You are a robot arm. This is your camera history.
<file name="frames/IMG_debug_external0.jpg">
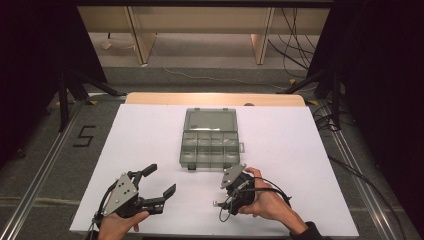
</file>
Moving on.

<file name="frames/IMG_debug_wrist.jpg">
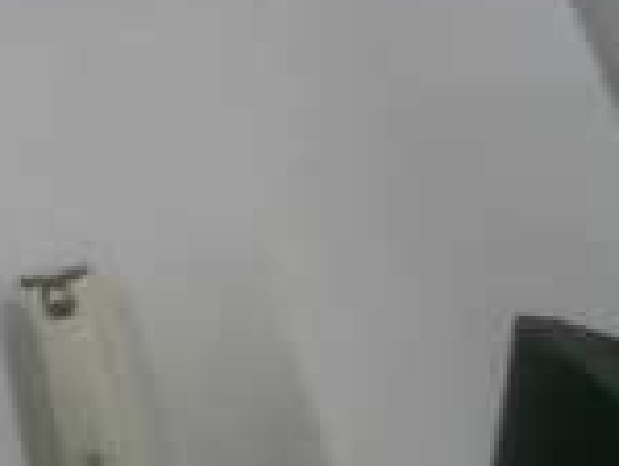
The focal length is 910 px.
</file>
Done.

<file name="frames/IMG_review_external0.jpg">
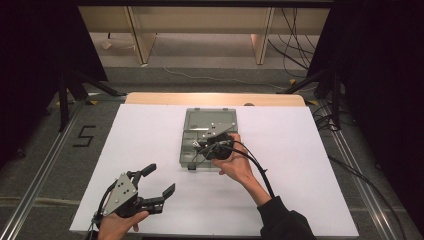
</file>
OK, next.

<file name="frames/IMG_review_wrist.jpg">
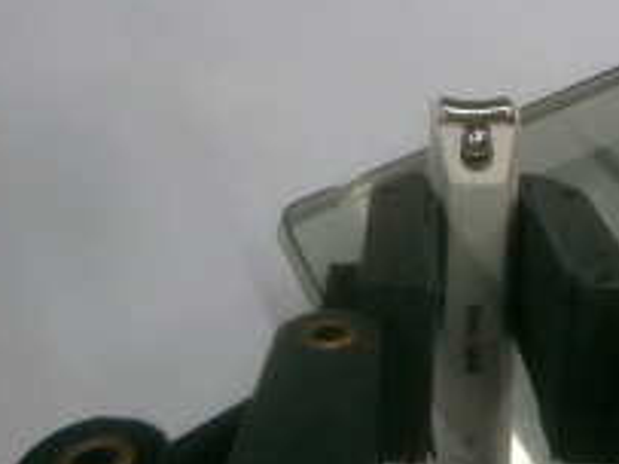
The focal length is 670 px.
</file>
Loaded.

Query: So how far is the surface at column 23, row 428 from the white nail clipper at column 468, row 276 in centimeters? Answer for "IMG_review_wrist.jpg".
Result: 16.3
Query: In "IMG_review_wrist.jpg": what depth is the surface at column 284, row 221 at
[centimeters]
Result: 18.0
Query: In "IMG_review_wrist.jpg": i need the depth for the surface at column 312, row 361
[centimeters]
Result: 6.5
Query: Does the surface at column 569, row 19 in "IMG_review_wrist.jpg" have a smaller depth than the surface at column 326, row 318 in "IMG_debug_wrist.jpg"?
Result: no
